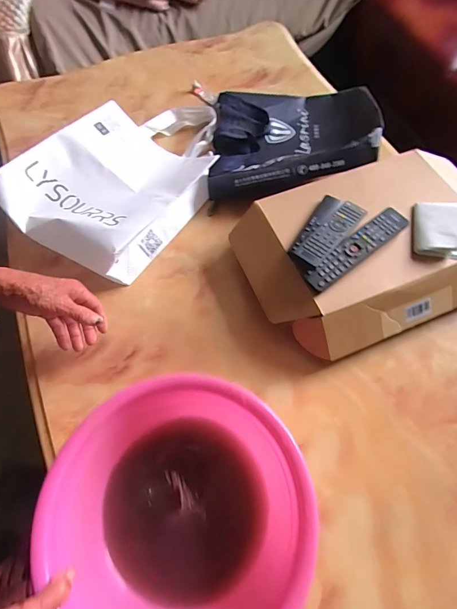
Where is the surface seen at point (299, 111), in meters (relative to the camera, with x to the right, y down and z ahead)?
(0.176, -0.478, 0.849)

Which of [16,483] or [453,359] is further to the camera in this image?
[16,483]

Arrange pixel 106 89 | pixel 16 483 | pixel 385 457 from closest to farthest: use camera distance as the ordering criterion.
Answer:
1. pixel 385 457
2. pixel 16 483
3. pixel 106 89

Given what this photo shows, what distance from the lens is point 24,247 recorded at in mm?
693

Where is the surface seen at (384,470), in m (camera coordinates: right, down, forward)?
(0.235, 0.249, 0.517)

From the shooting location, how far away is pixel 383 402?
0.553 m

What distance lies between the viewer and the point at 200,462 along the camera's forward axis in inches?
20.34

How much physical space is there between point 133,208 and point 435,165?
23.35 inches

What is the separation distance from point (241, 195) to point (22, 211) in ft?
1.390

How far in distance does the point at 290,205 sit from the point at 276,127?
1.041 feet

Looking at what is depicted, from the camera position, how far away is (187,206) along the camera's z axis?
2.340 ft

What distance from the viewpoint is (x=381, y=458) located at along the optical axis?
523mm

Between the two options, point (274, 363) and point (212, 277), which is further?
point (212, 277)

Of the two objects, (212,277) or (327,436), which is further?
(212,277)

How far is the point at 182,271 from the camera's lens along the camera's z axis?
677 millimetres

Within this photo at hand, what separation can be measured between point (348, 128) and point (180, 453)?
76.2 centimetres

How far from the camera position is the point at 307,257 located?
54.1 cm

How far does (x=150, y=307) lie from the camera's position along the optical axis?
64.8 cm

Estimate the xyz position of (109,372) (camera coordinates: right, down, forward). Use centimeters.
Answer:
(-20.2, 11.7, 58.9)

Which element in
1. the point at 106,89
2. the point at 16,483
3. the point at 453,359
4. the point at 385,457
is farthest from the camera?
the point at 106,89

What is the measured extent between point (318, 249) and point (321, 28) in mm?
1352

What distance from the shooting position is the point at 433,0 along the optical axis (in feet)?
4.273

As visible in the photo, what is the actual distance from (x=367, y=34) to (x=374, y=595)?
1.807 metres
